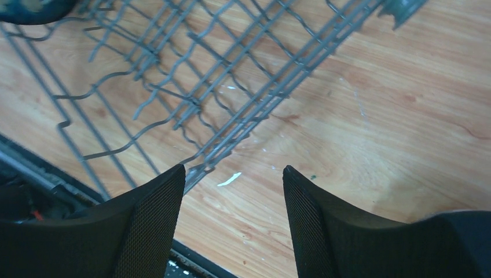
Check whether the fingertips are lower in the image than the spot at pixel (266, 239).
No.
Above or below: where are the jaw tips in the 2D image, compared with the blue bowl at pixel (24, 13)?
Below.
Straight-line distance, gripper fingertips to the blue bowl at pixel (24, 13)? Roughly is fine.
Approximately 13 in.
